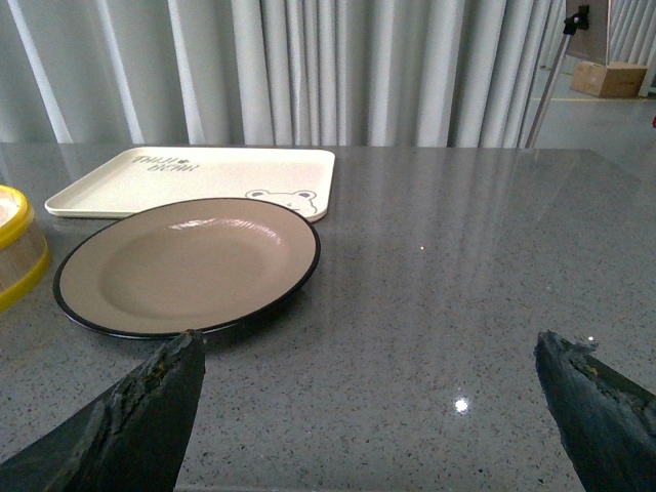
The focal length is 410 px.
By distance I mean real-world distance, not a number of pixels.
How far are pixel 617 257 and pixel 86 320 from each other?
0.51 m

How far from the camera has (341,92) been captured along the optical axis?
746 mm

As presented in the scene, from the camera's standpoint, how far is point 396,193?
23.58 inches

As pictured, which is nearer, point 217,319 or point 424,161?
point 217,319

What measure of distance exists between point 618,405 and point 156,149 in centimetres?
81.3

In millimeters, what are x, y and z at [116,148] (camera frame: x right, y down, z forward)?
(-416, -202, 794)

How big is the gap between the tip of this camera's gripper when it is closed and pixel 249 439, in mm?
192

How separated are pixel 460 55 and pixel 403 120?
149 millimetres

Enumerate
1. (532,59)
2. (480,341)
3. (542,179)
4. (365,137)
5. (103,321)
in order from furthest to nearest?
1. (365,137)
2. (532,59)
3. (542,179)
4. (480,341)
5. (103,321)

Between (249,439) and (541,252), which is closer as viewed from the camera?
(249,439)

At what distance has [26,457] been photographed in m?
0.06

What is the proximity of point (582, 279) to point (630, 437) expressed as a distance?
38.9cm

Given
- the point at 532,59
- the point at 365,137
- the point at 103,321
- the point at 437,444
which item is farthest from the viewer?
the point at 365,137

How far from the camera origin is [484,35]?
27.12 inches

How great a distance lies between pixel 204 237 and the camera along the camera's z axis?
433mm

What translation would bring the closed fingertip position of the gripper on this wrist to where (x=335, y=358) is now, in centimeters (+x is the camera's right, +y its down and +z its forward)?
(-0.2, 6.1, 21.6)

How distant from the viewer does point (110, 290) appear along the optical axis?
13.46 inches

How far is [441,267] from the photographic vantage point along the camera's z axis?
16.85 inches

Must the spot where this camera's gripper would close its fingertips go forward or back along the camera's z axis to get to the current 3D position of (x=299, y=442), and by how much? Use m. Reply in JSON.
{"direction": "forward", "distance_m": 0.154}

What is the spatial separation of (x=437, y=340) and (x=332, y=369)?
9.1 centimetres

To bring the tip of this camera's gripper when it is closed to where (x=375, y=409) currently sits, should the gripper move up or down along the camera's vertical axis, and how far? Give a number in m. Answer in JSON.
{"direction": "down", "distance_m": 0.085}

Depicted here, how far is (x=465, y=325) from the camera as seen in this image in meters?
0.35

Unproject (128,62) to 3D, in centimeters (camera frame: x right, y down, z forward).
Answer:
(-36.2, -34.3, 73.2)

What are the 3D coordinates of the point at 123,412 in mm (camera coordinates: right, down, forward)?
(-35, 28, 69)

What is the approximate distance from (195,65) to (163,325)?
59.6 centimetres

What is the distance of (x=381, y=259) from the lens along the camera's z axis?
441 millimetres
